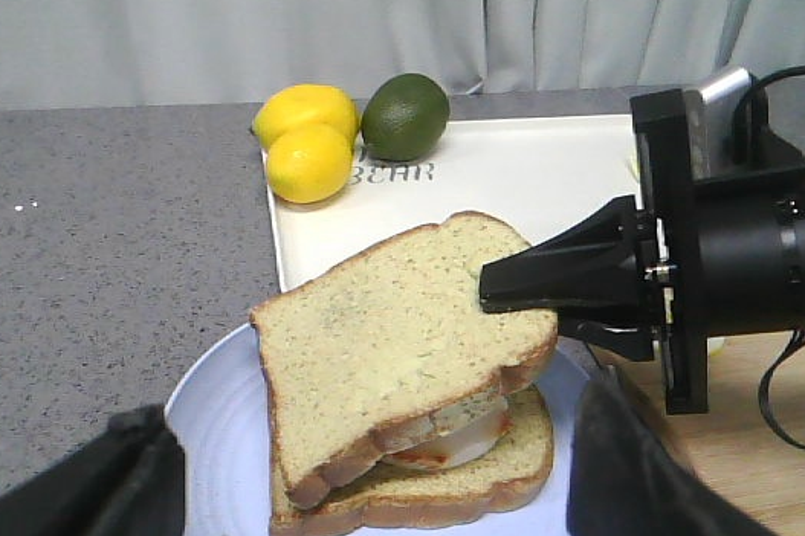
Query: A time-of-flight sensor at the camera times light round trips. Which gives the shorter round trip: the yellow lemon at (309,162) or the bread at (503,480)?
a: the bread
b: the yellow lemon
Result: a
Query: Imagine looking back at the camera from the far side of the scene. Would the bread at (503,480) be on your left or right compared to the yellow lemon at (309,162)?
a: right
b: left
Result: b
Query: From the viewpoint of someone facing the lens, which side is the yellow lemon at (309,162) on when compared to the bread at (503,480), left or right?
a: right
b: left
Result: a
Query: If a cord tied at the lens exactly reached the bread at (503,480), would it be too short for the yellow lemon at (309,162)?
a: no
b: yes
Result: b
